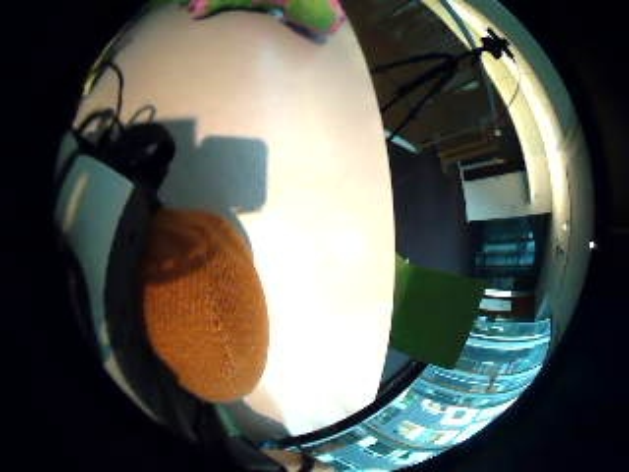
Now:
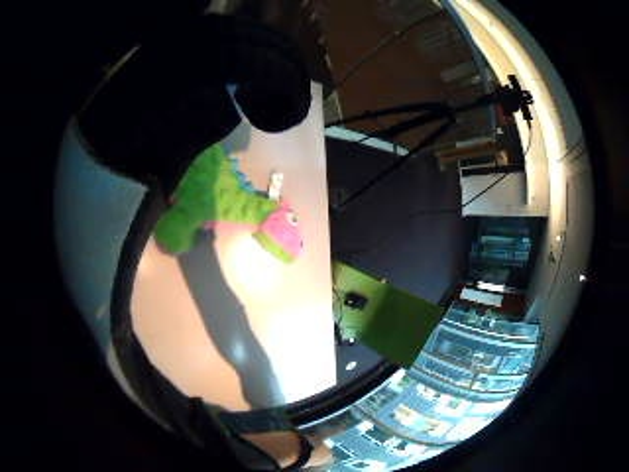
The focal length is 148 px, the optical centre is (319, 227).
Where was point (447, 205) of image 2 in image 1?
[452, 211]
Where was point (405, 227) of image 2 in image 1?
[416, 223]
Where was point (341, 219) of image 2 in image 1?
hidden
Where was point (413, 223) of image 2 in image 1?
[423, 221]
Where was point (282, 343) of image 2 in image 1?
[302, 163]
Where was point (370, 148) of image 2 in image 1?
hidden
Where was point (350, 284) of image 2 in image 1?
hidden
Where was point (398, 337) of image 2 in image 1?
[437, 326]
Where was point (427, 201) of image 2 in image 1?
[434, 201]
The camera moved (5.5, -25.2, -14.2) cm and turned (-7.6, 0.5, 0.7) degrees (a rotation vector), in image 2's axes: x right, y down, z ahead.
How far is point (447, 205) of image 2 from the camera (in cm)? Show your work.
Same point in image 1: (452, 211)
Lens distortion: too large to triangulate
Depth by eye ~ 239.3 cm
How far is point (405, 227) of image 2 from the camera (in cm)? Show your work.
Same point in image 1: (416, 223)
Lens distortion: too large to triangulate
Depth by eye ~ 165.4 cm
